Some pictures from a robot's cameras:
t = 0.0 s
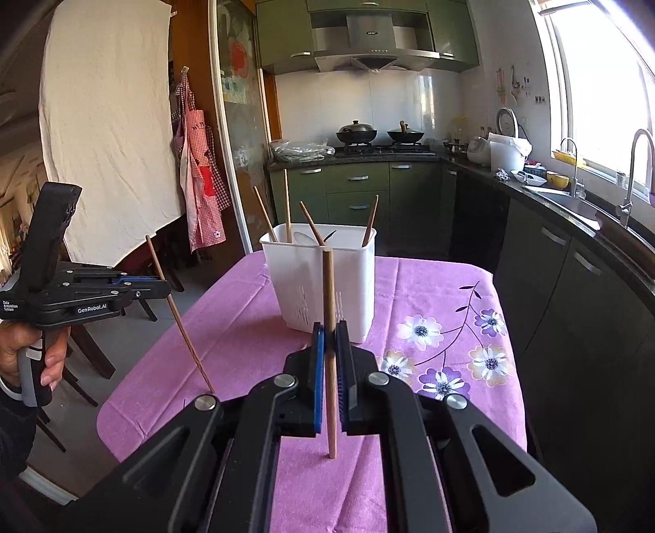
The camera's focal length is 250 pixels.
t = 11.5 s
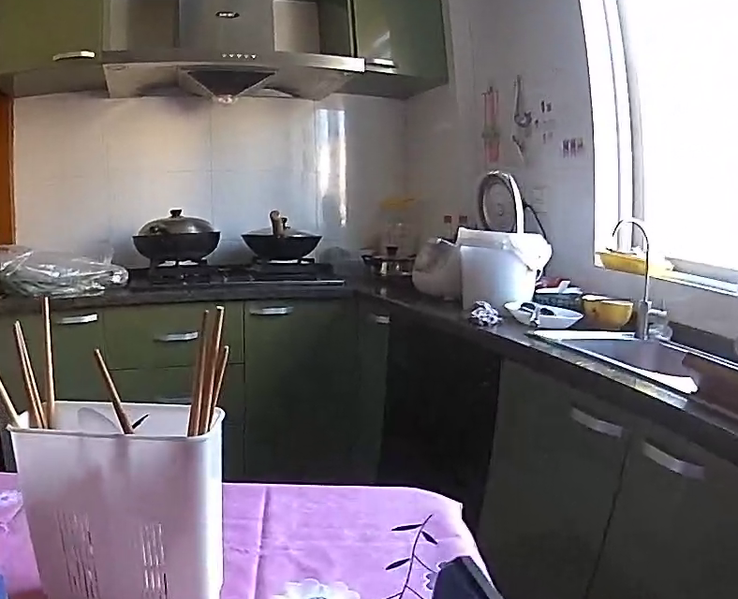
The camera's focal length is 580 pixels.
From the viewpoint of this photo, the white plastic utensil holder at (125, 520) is 0.3 m away.
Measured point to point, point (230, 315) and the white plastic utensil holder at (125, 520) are 1.6 m apart.
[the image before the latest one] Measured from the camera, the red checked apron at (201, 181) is 1.1 m away.
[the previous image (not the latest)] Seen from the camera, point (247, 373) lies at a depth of 0.3 m.
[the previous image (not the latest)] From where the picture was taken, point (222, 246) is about 1.4 m away.
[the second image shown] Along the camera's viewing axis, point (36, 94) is 2.0 m out.
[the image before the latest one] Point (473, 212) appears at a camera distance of 1.2 m.
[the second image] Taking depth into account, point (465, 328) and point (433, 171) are 1.3 m apart.
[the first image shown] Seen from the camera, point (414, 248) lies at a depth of 2.0 m.
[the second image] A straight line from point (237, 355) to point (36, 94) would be 1.4 m long.
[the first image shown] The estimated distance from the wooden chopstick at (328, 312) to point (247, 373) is 0.3 m.
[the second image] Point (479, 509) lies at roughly 1.3 m from the camera.
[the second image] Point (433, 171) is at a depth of 2.5 m.
